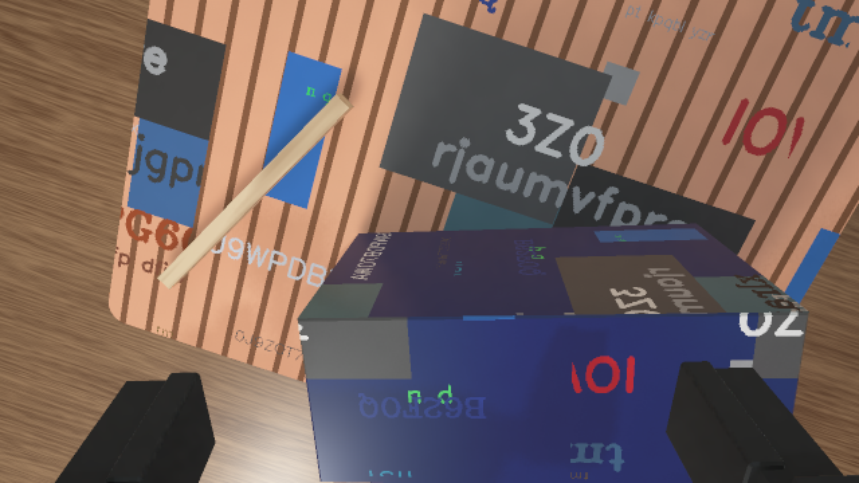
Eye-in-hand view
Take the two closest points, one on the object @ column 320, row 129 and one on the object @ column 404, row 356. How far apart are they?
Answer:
1.9 inches
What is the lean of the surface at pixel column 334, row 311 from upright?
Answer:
1°
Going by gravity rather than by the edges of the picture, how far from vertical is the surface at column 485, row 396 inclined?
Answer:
90°
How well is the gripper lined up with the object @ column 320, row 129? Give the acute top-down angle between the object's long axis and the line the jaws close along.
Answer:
42°
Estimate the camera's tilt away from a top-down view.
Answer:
19°
